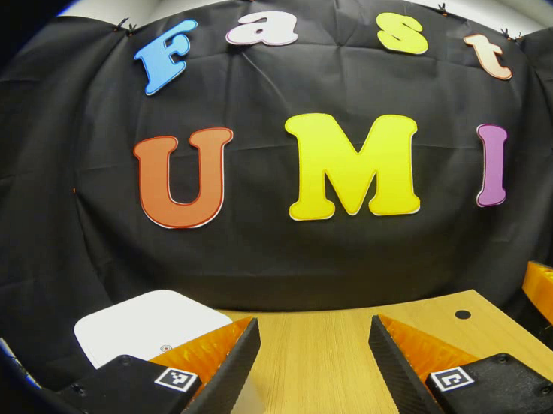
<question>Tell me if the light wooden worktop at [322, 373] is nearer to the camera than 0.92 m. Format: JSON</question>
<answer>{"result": true}</answer>
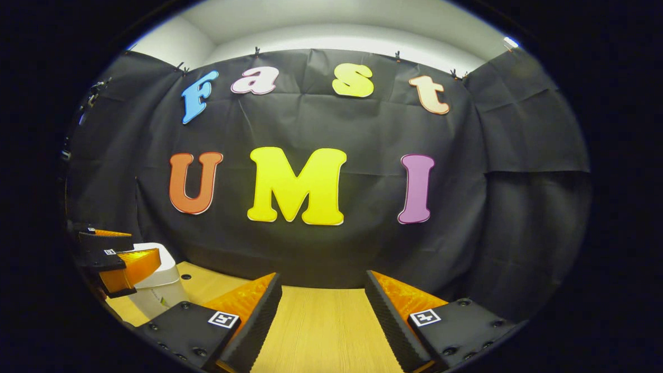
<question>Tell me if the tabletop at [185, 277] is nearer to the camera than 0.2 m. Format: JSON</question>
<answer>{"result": false}</answer>
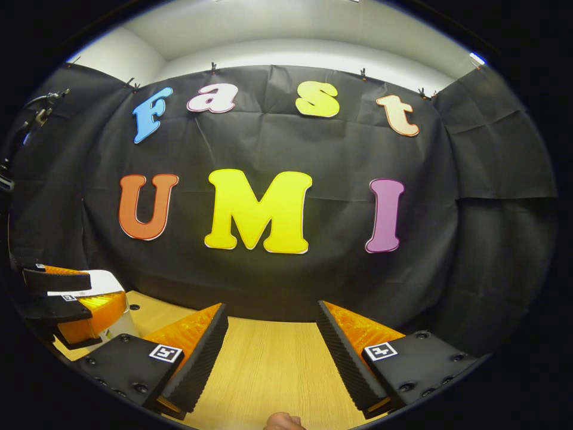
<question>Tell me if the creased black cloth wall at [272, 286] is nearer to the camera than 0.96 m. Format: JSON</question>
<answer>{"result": true}</answer>
